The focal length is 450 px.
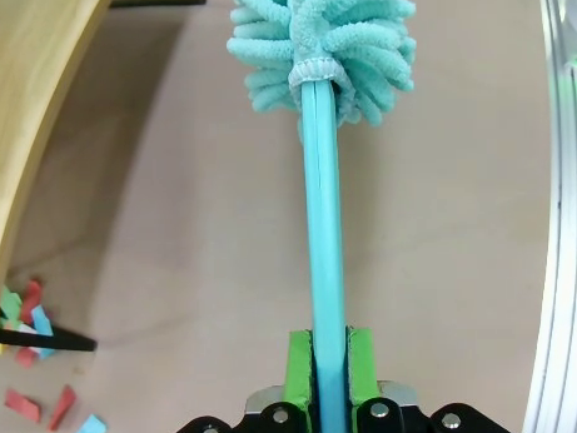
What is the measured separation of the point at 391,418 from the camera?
0.098 m

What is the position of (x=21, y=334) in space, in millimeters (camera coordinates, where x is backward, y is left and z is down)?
(-280, 192, 83)

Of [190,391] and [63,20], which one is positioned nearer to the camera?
[63,20]

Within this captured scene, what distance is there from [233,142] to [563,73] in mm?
504

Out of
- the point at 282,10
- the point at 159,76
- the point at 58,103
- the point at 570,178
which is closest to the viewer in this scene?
the point at 282,10

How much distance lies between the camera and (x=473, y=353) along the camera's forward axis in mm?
352

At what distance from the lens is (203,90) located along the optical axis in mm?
457

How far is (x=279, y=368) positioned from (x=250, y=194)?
0.158 meters

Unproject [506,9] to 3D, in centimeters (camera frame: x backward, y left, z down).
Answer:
(-45.1, -25.2, -24.4)

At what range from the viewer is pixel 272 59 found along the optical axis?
13.8cm

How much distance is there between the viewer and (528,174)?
0.391 metres

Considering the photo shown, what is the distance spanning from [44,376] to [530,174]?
514mm

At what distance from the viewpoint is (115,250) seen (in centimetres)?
41.7

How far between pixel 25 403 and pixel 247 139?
1.152 ft

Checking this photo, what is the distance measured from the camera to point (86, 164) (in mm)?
451

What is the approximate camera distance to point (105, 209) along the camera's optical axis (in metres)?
0.431

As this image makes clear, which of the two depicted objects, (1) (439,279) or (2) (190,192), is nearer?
(1) (439,279)

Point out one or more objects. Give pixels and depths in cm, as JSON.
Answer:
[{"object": "handle", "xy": [324, 257], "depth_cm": 13.1}]
